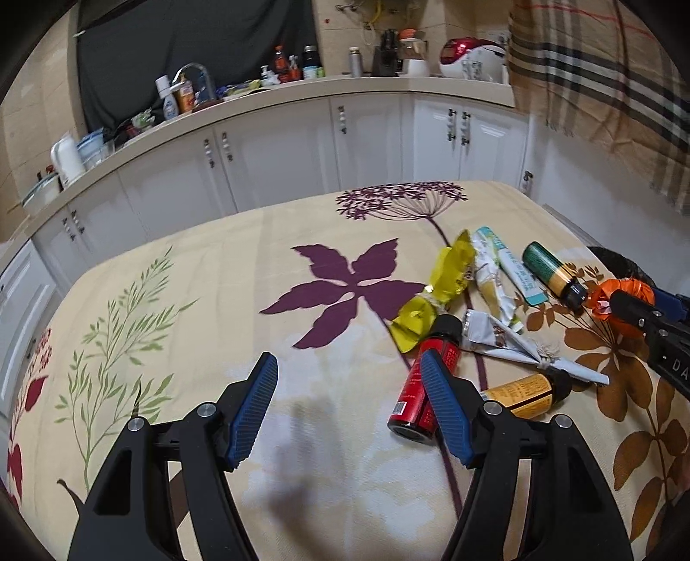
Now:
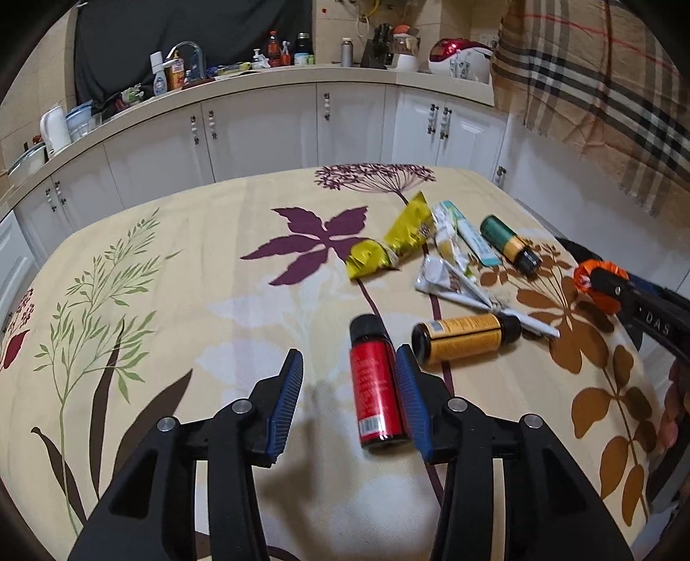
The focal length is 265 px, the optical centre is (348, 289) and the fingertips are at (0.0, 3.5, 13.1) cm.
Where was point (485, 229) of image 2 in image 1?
[527, 258]
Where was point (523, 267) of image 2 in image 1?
[570, 302]
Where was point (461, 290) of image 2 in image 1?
[507, 345]
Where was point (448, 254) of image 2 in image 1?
[491, 299]
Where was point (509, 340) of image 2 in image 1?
[559, 399]
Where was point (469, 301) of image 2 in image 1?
[516, 357]
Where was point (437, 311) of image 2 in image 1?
[482, 372]
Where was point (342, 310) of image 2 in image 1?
[378, 377]
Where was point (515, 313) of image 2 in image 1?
[564, 365]
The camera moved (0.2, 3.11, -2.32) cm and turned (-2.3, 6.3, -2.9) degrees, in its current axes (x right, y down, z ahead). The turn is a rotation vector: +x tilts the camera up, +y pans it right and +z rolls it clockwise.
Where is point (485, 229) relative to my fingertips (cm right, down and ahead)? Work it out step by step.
Same point in image 1: (527, 258)
Lens distortion: too large to triangulate
Depth by eye ~ 22.5 cm
Right of the camera ~ 13.1 cm
Down from the camera ~ -5.8 cm
From the fingertips = (right, down, depth) - fingertips = (13.1, -5.8, 22.5) - (0.0, 3.5, 13.1) = (13.1, -9.3, 9.4) cm
Between the fingers? no
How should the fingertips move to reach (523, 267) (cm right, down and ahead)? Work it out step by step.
Same point in image 1: (570, 302)
Lens distortion: too large to triangulate
Depth by eye ~ 19.4 cm
Right of the camera ~ 15.2 cm
Down from the camera ~ -1.9 cm
From the fingertips = (right, down, depth) - fingertips = (15.2, -1.9, 19.4) - (0.0, 3.5, 13.1) = (15.2, -5.4, 6.3) cm
Between the fingers? no
